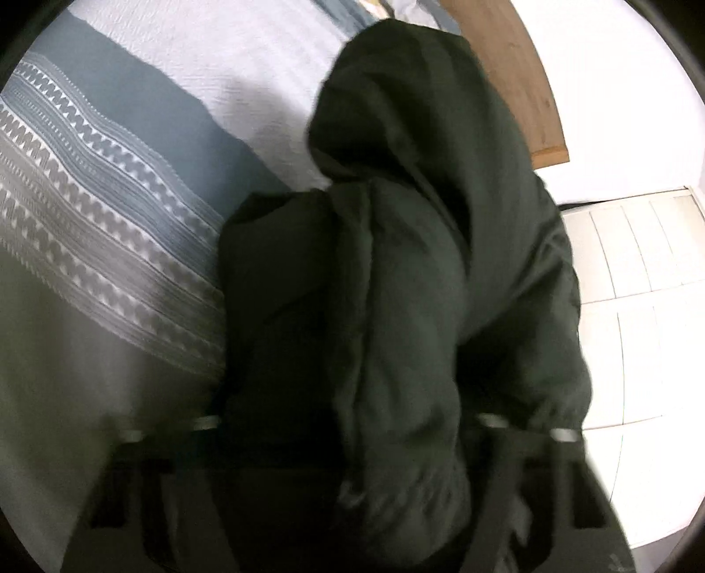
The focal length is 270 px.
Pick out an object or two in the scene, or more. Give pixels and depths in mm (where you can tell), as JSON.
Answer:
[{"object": "dark green padded garment", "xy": [397, 287]}, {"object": "striped bedspread", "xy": [133, 184], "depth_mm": 73}, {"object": "white wall", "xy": [625, 89]}, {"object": "wooden headboard", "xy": [524, 89]}]

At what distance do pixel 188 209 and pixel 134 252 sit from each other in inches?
1.16

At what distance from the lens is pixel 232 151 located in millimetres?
110

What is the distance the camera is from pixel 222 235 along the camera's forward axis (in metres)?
0.102

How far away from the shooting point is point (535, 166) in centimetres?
112.1

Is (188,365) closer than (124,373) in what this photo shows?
No

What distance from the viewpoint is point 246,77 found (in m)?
0.115

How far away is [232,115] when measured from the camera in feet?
0.358

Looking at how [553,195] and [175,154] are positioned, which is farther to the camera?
[553,195]

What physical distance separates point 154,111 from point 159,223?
0.187 ft

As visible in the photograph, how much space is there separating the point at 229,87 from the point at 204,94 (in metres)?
0.019

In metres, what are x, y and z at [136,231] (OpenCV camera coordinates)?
(-0.077, -0.024, 0.075)

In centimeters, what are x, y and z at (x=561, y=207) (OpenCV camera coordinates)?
(146.7, -61.5, 136.7)

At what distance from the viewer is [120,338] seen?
6.7 centimetres

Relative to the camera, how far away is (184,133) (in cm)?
8.9

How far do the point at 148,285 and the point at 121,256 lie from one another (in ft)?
0.050

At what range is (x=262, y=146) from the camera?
124 millimetres
